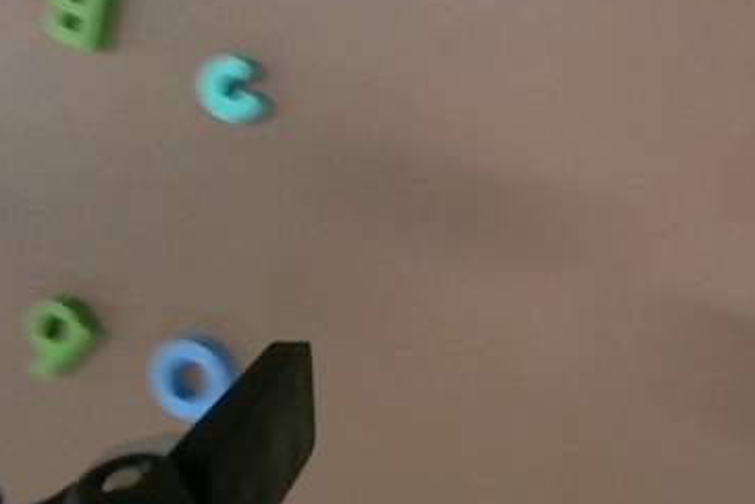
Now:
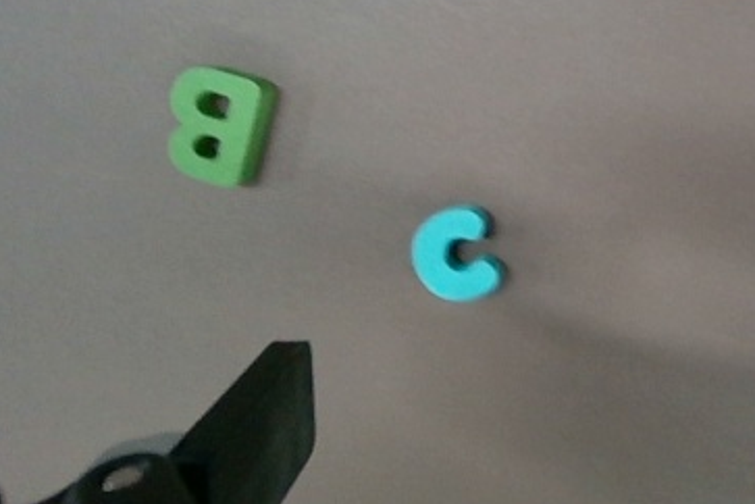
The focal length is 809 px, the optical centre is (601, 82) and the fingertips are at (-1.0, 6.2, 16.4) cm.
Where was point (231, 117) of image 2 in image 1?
[88, 3]
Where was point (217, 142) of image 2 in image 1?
[78, 19]
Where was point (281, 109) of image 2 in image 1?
out of view
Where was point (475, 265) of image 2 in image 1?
[245, 97]
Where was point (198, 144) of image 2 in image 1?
[64, 20]
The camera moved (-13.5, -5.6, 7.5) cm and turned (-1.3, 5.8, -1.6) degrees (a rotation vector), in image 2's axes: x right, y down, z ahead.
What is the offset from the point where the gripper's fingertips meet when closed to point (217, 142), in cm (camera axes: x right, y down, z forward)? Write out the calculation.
In image 1: (78, 19)
Lens distortion: small
With the camera's turn undone = (78, 19) rotated by (1.3, -5.8, 1.6) degrees = (-46, -22)
Parallax in x = -46 - 217 = -263 px
Pixels from centre = -46 - 601 = -647 px
Depth = (focal length × move right - pixels from centre × move ahead) / parallax = (809 × (-13.5) - (-647) × 7.5) / (-263) = (-10921.5 - (-4852.5)) / (-263) = -6069 / (-263) = 23.1 cm
Right of the camera = (x - centre x) × depth / focal length = (217 - 601) × 23.1 / 809 = -11.0 cm
Down from the camera = (y - centre y) × depth / focal length = (142 - 82) × 23.1 / 809 = 1.7 cm
From the fingertips = (right, down, depth) - fingertips = (-11.0, 1.7, 23.1) - (-1.0, 6.2, 16.4) = (-10.0, -4.5, 6.7) cm
Would closing now pinch that exact spot? no
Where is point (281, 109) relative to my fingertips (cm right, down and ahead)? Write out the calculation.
In image 1: out of view, so can't triangulate
Depth by eye ≈ 22.7 cm
Right of the camera = (x - centre x) × depth / focal length = (281 - 601) × 22.7 / 809 = -9.0 cm
Down from the camera = (y - centre y) × depth / focal length = (109 - 82) × 22.7 / 809 = 0.8 cm
From the fingertips = (right, down, depth) - fingertips = (-9.0, 0.8, 22.7) - (-1.0, 6.2, 16.4) = (-8.0, -5.4, 6.3) cm
Would closing now pinch that exact spot? no
